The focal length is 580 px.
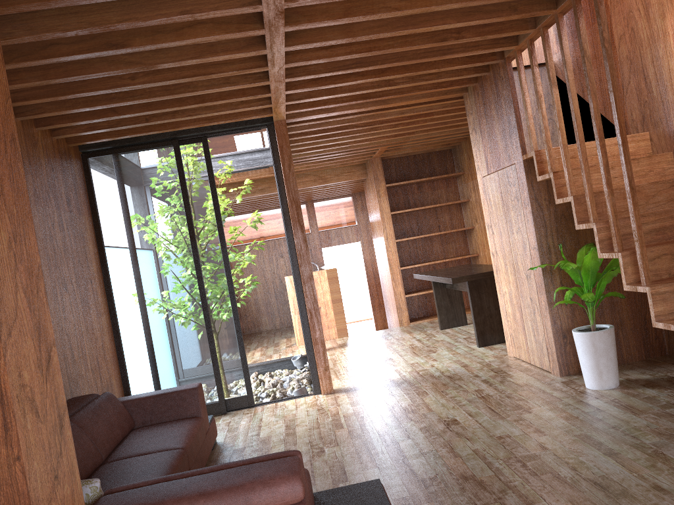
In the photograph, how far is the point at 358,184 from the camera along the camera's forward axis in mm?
9048

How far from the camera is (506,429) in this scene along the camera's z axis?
3.29m

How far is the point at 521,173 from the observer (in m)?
4.17

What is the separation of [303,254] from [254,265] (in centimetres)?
548

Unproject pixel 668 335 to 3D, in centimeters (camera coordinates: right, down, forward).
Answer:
(231, 57, 418)

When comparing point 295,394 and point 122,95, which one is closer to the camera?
point 122,95

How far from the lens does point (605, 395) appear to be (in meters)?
3.57

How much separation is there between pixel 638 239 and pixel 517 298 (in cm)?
172

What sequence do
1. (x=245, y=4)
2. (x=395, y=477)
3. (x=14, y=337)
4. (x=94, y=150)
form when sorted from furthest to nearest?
(x=94, y=150) > (x=395, y=477) > (x=245, y=4) > (x=14, y=337)

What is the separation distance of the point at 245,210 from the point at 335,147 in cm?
385

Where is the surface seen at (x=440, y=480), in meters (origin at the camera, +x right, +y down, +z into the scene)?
(0.44, 1.06, 2.76)

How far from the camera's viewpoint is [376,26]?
3.22 metres

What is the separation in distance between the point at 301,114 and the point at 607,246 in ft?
8.66

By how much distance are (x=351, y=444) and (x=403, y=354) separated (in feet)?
8.31

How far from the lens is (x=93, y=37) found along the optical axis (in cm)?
279

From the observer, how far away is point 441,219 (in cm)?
832

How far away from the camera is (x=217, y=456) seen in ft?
12.2

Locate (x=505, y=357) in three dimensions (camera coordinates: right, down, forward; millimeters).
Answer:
(1367, 876, 5029)

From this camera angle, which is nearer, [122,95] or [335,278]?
[122,95]

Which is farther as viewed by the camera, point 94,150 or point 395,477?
point 94,150

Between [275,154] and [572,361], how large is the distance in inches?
111

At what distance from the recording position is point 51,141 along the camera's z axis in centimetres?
406

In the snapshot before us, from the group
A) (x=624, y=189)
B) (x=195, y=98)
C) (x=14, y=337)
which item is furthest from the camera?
(x=195, y=98)
